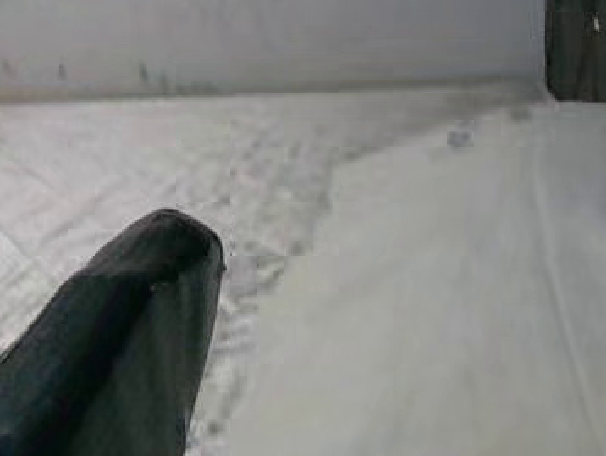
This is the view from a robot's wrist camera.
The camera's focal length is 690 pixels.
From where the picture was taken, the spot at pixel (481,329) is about 0.240 m away.
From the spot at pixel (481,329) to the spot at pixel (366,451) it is 0.060 m.
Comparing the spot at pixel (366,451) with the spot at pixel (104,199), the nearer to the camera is the spot at pixel (366,451).
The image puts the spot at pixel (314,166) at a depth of 0.969 m.
